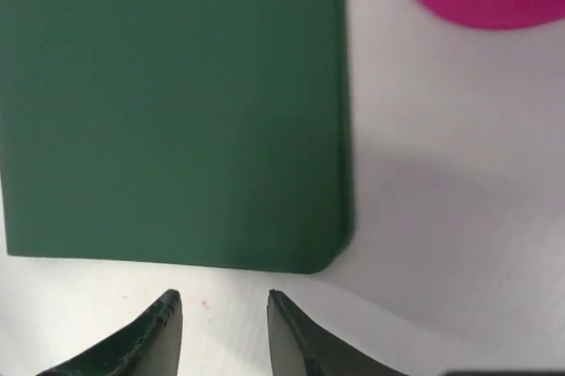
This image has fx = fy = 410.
approach-axis distance from fingertips to the placemat at (169, 131) ... 73 mm.
the placemat at (169, 131) offset from gripper (L/R) ... Left 25 mm.
